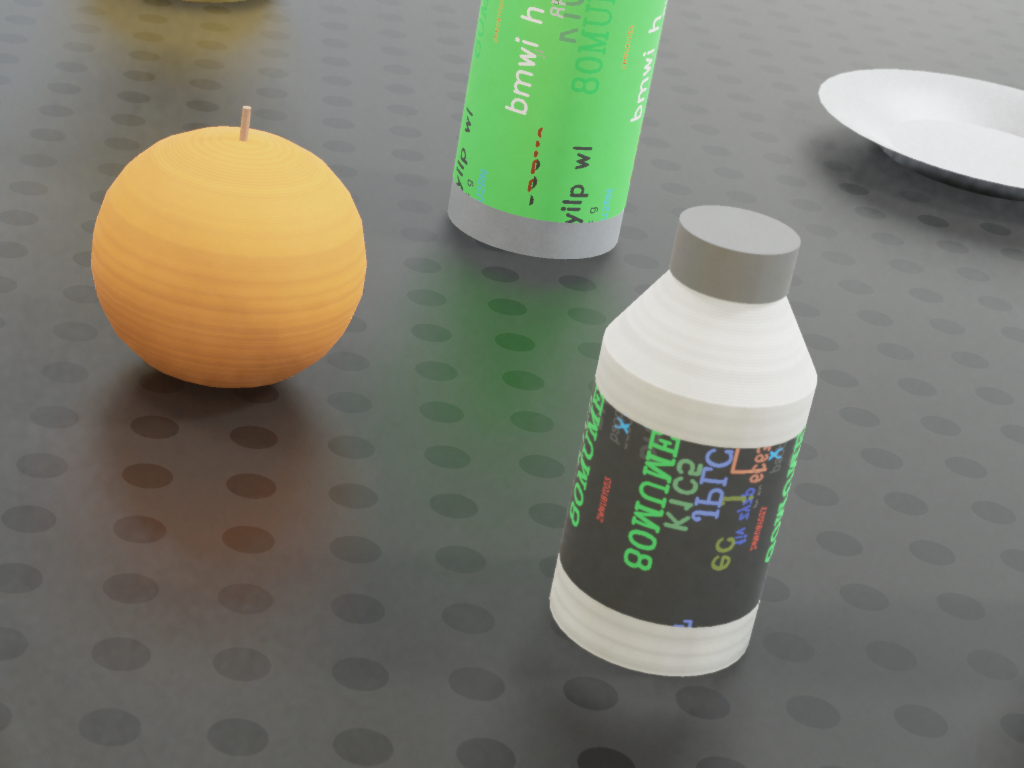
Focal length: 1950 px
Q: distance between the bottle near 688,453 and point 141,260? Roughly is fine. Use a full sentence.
Measured in 3D, the distance from the bottle near 688,453 to point 141,260 is 7 inches.
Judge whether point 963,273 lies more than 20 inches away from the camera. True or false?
true
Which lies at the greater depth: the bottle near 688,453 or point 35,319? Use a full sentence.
Between point 35,319 and the bottle near 688,453, the one that lies farther from the camera is point 35,319.
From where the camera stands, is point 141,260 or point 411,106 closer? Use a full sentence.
Of point 141,260 and point 411,106, nearest the camera position is point 141,260.
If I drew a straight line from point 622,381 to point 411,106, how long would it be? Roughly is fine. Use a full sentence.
Point 411,106 lies at a distance from point 622,381 of about 17 inches.
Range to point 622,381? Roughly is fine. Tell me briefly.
Measured from the camera, point 622,381 is 19 inches away.
